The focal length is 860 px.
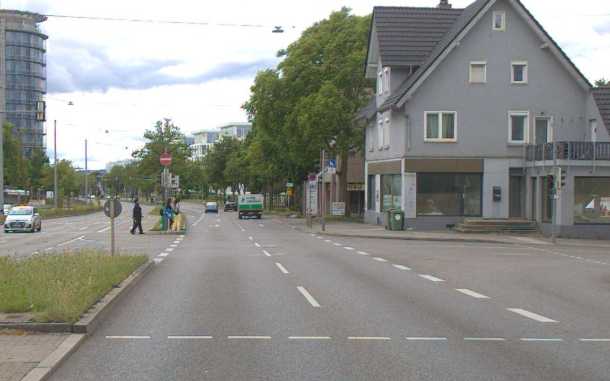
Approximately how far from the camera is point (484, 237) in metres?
37.2

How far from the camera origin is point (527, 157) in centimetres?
4494

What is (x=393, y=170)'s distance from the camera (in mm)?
47287

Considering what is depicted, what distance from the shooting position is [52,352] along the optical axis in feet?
27.1

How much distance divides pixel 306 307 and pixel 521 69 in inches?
1380

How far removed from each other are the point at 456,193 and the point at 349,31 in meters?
17.3

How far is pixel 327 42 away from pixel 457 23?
1555 cm

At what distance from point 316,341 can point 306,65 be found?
52566 mm

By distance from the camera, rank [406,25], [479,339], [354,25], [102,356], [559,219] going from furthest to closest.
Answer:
[354,25] > [406,25] > [559,219] > [479,339] > [102,356]

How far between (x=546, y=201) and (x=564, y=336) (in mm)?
34389

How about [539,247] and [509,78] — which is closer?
[539,247]

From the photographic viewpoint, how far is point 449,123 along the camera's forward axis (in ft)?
147

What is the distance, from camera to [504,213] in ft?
147

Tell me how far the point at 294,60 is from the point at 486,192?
71.9 feet

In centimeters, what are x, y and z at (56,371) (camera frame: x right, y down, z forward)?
(-221, 153, 749)

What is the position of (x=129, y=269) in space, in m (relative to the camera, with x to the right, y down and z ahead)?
(-3.37, 1.44, 16.25)

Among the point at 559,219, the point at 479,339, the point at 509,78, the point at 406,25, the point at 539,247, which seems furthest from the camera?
the point at 406,25

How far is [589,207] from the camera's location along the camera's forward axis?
41.2 metres

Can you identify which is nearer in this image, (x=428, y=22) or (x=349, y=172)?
(x=428, y=22)

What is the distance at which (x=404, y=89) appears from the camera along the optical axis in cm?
4415

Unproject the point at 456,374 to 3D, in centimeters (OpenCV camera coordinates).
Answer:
(139, 162, 798)

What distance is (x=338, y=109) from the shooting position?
5843 centimetres
